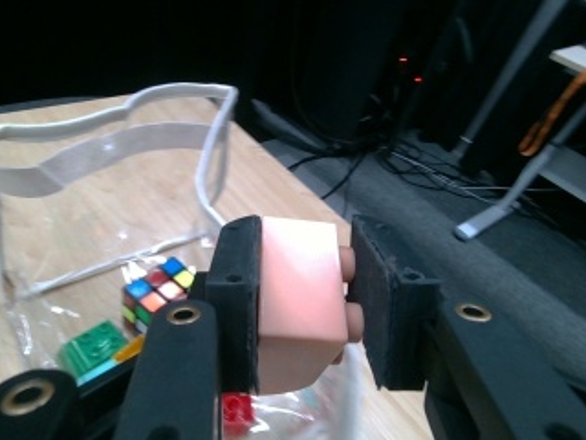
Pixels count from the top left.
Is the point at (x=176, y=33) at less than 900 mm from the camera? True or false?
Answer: False.
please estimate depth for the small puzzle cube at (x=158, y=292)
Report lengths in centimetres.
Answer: Depth: 33.0 cm.
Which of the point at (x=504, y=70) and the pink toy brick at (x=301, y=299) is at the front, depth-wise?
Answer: The pink toy brick at (x=301, y=299) is the nearer one.
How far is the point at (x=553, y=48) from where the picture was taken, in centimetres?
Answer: It's 166.9 cm away.
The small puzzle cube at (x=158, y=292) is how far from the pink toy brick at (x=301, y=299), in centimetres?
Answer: Close to 27.2 cm.
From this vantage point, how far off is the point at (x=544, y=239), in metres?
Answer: Somewhere near 1.849 m.
